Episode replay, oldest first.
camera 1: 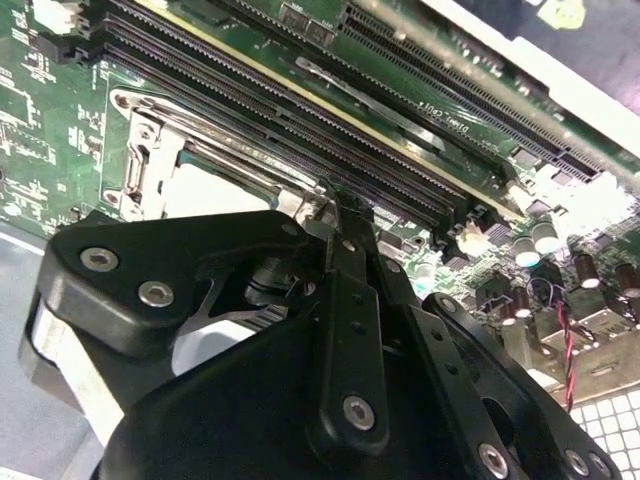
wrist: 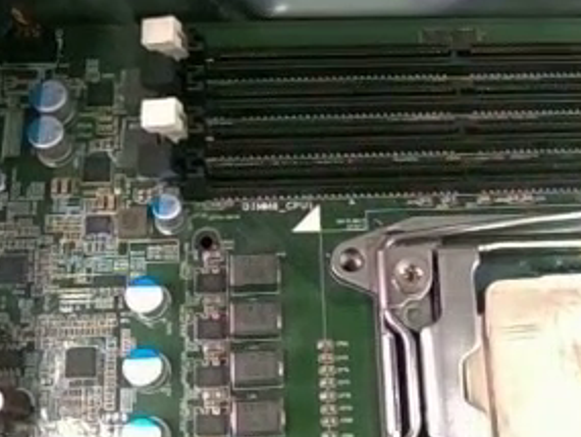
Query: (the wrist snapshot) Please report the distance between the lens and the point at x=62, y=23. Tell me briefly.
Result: Close to 20.2 centimeters.
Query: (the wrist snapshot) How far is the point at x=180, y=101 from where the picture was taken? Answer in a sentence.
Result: That's 18.0 centimeters.
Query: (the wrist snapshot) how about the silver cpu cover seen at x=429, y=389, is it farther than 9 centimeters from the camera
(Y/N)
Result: Y.
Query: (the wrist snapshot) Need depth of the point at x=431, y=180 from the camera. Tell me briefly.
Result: Maybe 18.7 centimeters.
